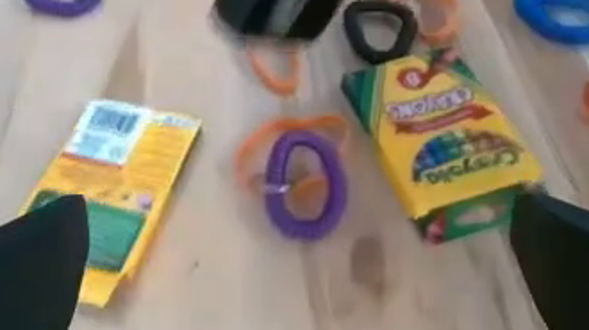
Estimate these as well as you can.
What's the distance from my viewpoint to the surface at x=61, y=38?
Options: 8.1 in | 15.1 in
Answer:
15.1 in
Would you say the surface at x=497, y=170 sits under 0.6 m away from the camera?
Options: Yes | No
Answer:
Yes
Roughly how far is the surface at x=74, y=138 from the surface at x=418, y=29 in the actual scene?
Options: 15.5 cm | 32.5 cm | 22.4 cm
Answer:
22.4 cm
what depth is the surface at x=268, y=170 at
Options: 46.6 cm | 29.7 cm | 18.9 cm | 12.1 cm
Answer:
29.7 cm
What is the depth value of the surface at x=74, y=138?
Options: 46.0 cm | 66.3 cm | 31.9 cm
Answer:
31.9 cm
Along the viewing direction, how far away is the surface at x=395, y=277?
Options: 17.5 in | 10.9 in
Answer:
10.9 in
